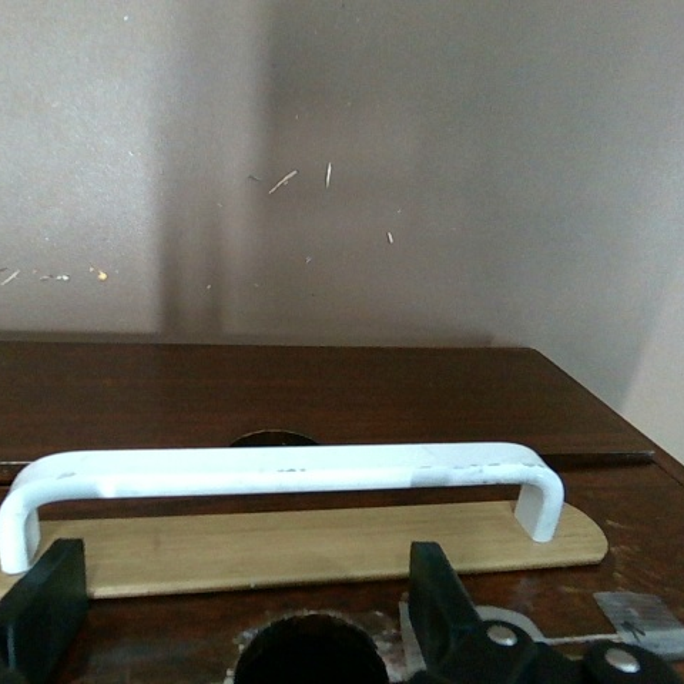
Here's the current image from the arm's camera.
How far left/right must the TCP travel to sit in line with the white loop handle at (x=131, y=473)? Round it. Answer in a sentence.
The side-to-side move that centers the gripper on the white loop handle at (x=131, y=473) is 0.03 meters left.
